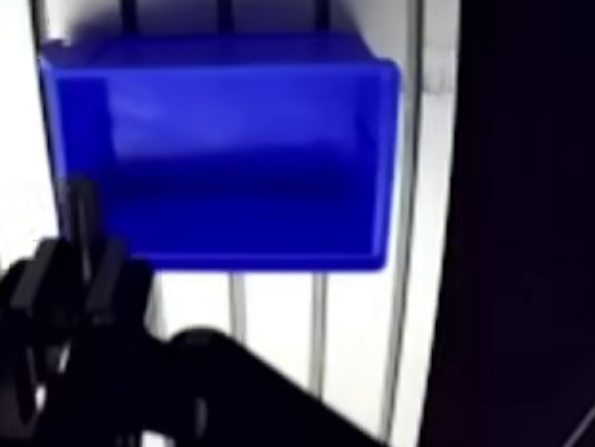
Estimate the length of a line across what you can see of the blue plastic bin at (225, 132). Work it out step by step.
Actual span ≈ 17.0 cm
Edges: (54, 153), (394, 153)
Apparent span = 394 - 54 = 340 px
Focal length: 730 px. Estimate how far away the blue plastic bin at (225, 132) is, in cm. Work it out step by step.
Depth = focal length · actual span / apparent span = 730 · 17.0 / 340 = 36.5 cm
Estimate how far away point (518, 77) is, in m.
1.295
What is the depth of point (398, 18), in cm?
36.8
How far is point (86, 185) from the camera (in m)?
0.183
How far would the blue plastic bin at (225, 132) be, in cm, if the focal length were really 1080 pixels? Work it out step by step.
Depth = focal length · actual span / apparent span = 1080 · 17.0 / 340 = 54.0 cm
